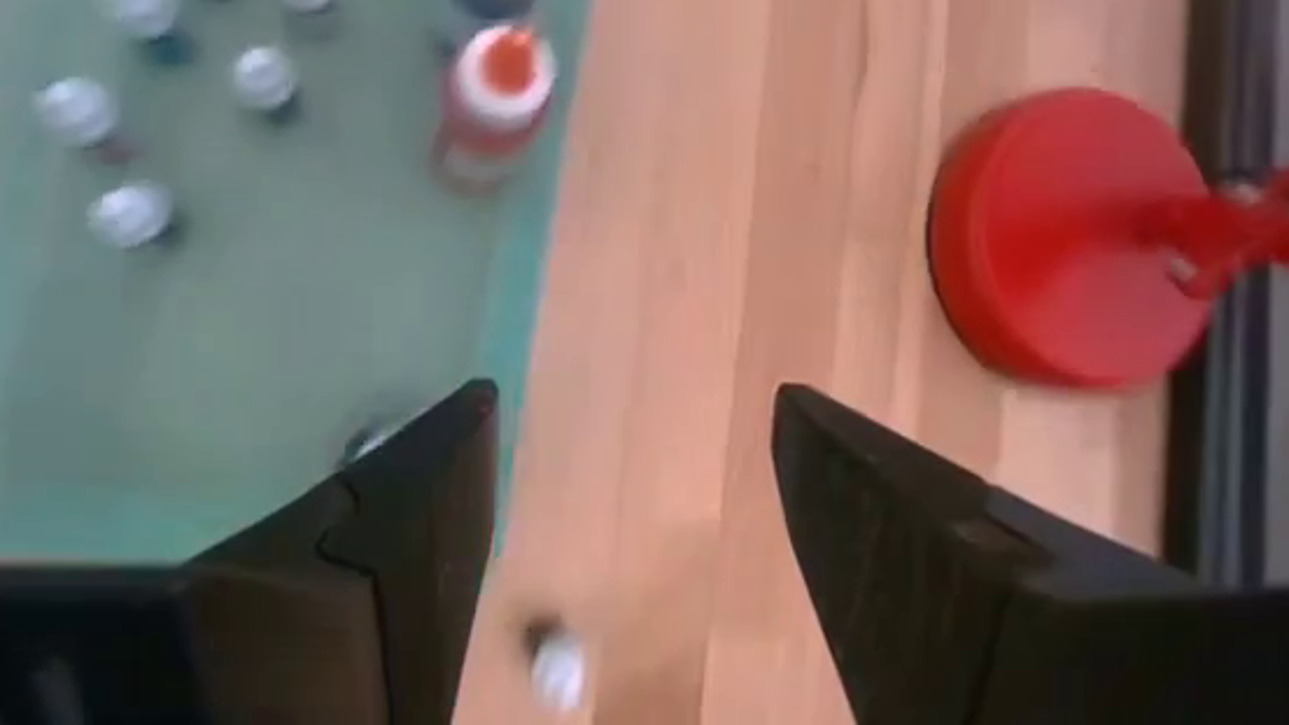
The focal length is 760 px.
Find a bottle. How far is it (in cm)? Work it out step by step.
Location: (504, 71)
Edge pixels: (444, 85), (536, 129)
Size in the image = √((536 − 444)² + (129 − 85)²) = 102 px
Physical size ≈ 3.2 cm
Depth = focal length × physical size / size in the image = 760 × 3.2 / 102 = 23.8 cm
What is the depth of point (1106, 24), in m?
0.387
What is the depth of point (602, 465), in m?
0.313
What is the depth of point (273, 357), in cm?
28.8
